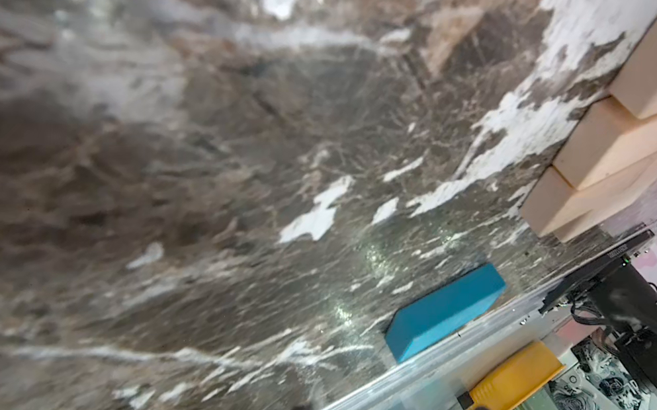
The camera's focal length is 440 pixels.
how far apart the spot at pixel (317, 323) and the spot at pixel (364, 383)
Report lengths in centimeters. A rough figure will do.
The distance is about 16 cm.
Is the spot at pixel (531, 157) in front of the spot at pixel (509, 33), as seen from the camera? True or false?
False
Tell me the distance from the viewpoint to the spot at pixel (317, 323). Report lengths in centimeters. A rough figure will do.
The depth is 16 cm.
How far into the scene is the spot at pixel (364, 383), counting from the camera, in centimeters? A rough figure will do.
Approximately 30 cm.
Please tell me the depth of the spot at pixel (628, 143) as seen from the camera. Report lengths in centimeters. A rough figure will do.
Estimated at 14 cm.
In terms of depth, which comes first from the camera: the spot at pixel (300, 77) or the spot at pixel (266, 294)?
The spot at pixel (300, 77) is closer.
